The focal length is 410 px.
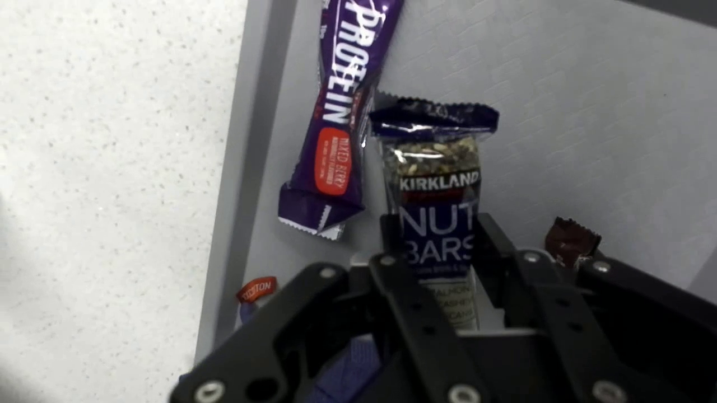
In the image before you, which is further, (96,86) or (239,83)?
(96,86)

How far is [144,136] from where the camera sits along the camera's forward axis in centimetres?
25.3

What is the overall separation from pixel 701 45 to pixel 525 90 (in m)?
0.083

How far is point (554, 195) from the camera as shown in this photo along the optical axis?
23.6 centimetres

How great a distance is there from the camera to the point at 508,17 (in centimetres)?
20.6

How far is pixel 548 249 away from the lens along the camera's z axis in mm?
241

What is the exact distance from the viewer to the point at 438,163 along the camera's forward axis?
14.3cm

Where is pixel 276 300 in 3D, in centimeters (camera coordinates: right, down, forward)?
(-2.2, 2.7, 10.7)

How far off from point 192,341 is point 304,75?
0.218 metres

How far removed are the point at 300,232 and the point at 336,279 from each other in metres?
0.148

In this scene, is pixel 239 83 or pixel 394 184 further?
pixel 239 83

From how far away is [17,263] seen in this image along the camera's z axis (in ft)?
0.984

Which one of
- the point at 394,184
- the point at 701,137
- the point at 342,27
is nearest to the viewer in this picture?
the point at 394,184

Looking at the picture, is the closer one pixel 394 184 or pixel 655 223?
pixel 394 184

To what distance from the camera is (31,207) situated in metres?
0.281

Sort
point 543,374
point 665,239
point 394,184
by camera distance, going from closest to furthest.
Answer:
point 543,374
point 394,184
point 665,239

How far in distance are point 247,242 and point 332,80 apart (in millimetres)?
126

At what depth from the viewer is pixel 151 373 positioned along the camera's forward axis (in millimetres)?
325

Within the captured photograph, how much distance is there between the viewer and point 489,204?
242 millimetres

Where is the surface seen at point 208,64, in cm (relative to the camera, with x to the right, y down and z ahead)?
(-8.8, -7.6, 23.3)

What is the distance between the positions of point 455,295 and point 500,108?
113mm

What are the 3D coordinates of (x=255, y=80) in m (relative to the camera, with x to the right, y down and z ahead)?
(-0.056, -0.062, 0.216)

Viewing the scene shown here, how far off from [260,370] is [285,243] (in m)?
0.186
